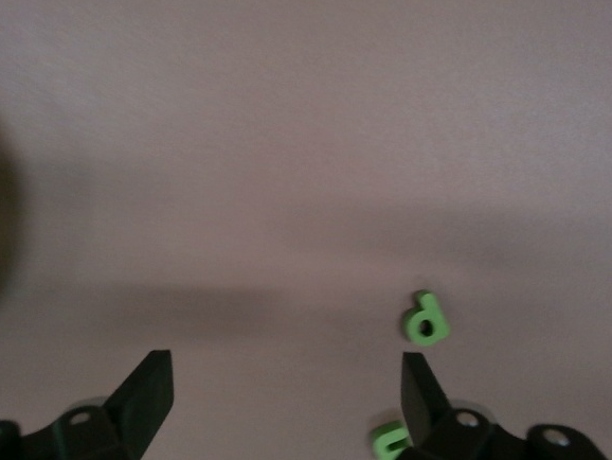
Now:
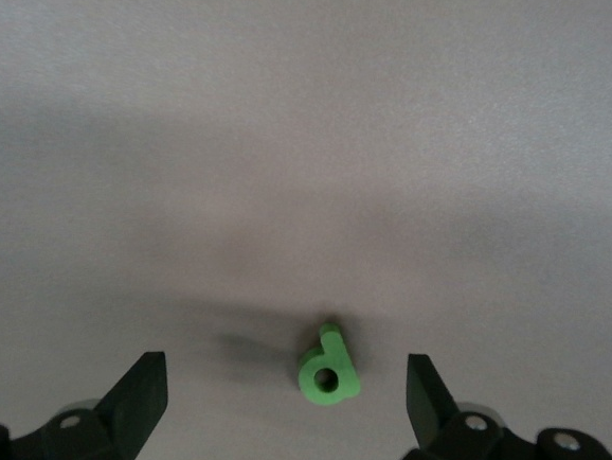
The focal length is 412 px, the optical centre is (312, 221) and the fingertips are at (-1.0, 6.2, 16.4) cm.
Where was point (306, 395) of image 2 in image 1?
[412, 339]
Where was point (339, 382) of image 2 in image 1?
[435, 329]
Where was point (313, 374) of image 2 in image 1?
[418, 324]
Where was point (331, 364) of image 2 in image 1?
[430, 316]
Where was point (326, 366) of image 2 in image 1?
[426, 318]
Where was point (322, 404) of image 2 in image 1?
[423, 345]
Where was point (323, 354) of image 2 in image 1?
[423, 310]
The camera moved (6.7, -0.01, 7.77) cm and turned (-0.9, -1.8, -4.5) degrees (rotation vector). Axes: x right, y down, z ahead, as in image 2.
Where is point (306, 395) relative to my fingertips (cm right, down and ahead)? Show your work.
In image 1: (412, 339)
Lens distortion: small
Without the rotation = (412, 339) rotated by (0.9, 1.8, 4.5) degrees = (416, 341)
Parallax in x = 416 - 306 = 110 px
Pixels from centre = 416 - 312 = 104 px
Depth = (focal length * move right - pixels from centre * move ahead) / parallax = (412 * 6.7 - 104 * 7.77) / 110 = (2760.4 - 808.08) / 110 = 1952.32 / 110 = 17.7 cm
Right of the camera = (x - centre x) * depth / focal length = (306 - 312) * 17.7 / 412 = -0.3 cm
Down from the camera = (y - centre y) * depth / focal length = (395 - 221) * 17.7 / 412 = 7.5 cm
From the fingertips = (right, down, depth) - fingertips = (-0.3, 7.5, 17.7) - (-1.0, 6.2, 16.4) = (0.7, 1.3, 1.3) cm
Between the fingers? maybe
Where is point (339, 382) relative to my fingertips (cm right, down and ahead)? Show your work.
In image 1: (435, 329)
Lens distortion: small
Without the rotation = (435, 329) rotated by (0.9, 1.8, 4.5) degrees = (440, 333)
Parallax in x = 440 - 339 = 101 px
Pixels from centre = 440 - 312 = 128 px
Depth = (focal length * move right - pixels from centre * move ahead) / parallax = (412 * 6.7 - 128 * 7.77) / 101 = (2760.4 - 994.56) / 101 = 1765.84 / 101 = 17.5 cm
Right of the camera = (x - centre x) * depth / focal length = (339 - 312) * 17.5 / 412 = 1.1 cm
Down from the camera = (y - centre y) * depth / focal length = (382 - 221) * 17.5 / 412 = 6.8 cm
From the fingertips = (right, down, depth) - fingertips = (1.1, 6.8, 17.5) - (-1.0, 6.2, 16.4) = (2.1, 0.6, 1.1) cm
Between the fingers? maybe
